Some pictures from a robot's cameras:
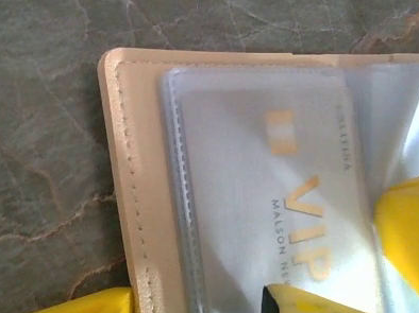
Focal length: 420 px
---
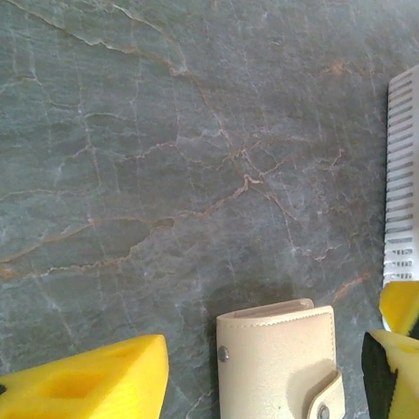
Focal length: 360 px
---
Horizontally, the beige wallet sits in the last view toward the right.
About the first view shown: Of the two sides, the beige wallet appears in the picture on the left.
